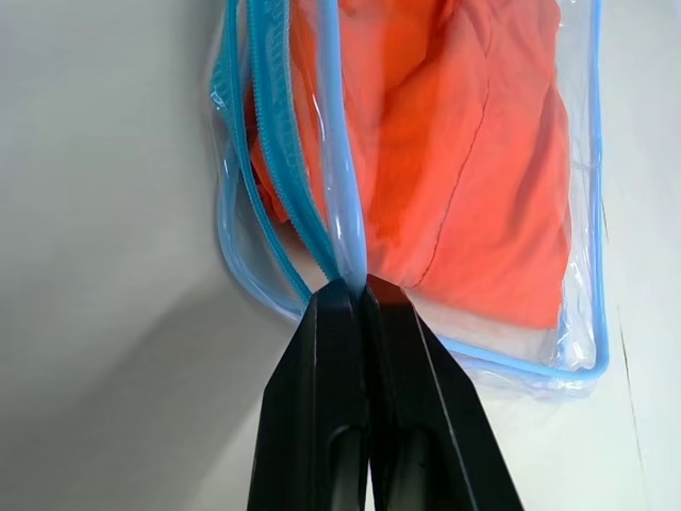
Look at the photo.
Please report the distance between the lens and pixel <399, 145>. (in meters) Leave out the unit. 0.138
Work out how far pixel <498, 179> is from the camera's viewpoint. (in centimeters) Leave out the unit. 17.2
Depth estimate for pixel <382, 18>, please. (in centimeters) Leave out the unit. 14.9
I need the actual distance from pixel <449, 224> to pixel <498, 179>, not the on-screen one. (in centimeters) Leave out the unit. 3.9
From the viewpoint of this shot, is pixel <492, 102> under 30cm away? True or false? true
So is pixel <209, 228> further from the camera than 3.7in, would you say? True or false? true
